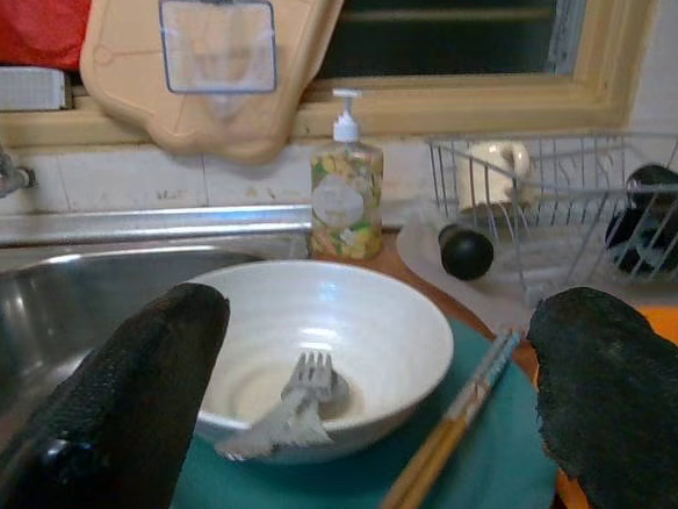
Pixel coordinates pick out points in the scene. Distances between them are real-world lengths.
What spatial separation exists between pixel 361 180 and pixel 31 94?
463 millimetres

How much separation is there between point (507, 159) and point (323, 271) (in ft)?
0.990

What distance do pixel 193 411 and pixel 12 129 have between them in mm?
689

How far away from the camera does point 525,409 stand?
0.825ft

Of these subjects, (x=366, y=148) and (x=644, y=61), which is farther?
(x=644, y=61)

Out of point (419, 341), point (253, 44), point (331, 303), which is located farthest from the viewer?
point (253, 44)

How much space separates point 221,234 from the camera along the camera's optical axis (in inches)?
24.12

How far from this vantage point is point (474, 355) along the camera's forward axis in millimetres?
304

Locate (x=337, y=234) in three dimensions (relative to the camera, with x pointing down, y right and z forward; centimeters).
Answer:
(-2.3, -0.2, 53.0)

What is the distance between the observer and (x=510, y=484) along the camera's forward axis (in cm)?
21.0

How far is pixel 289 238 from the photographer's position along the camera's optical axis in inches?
23.05

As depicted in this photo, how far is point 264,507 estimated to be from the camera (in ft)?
0.714

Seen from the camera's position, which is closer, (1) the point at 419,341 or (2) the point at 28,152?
(1) the point at 419,341

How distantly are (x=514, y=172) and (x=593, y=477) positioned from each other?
0.466m

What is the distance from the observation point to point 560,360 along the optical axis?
0.279 feet

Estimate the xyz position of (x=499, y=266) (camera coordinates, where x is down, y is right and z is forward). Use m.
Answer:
(0.011, 0.152, 0.440)

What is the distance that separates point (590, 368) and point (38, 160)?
70.8 cm

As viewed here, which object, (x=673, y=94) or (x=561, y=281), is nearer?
(x=561, y=281)

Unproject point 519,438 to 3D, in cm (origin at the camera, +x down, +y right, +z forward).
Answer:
(9.3, 9.2, 23.4)

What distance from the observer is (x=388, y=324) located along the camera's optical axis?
11.43 inches

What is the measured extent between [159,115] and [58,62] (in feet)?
0.505

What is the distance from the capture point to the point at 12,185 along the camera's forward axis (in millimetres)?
586

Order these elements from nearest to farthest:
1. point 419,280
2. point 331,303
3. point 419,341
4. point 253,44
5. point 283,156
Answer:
1. point 419,341
2. point 331,303
3. point 419,280
4. point 253,44
5. point 283,156
